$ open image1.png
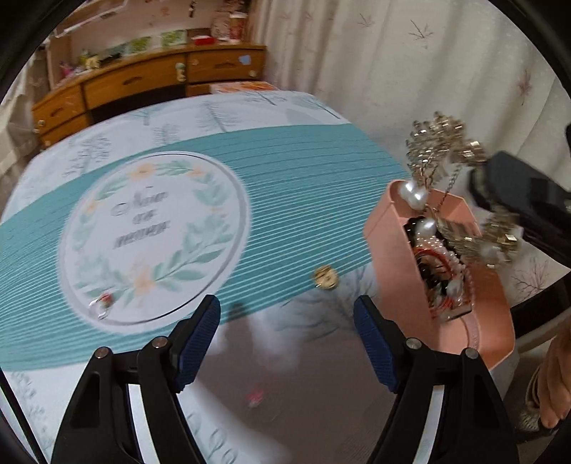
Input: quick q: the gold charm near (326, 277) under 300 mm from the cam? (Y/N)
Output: Y
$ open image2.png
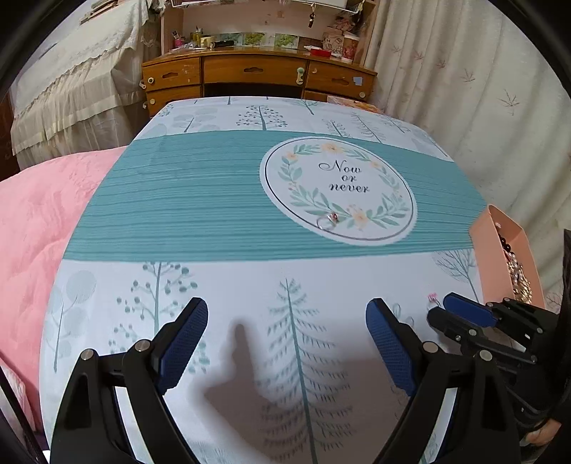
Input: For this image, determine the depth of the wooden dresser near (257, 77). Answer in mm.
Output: 812 mm
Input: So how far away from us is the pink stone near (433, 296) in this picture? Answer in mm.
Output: 171 mm
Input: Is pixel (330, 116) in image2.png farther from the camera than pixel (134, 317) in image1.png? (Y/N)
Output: Y
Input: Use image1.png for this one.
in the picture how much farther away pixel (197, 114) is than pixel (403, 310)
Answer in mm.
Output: 158 mm
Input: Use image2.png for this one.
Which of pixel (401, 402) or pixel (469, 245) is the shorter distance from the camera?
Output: pixel (401, 402)
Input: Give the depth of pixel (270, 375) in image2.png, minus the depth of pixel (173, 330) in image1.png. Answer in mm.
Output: 45 mm
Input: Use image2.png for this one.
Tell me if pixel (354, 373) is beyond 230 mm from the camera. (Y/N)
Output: N
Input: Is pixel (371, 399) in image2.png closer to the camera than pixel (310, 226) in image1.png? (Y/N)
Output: Y
